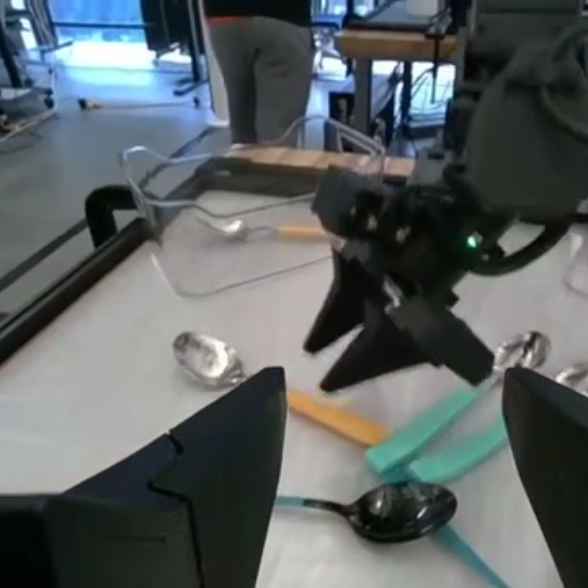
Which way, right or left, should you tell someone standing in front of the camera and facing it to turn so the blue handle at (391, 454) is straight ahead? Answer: left
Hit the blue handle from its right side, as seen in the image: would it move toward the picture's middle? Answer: yes
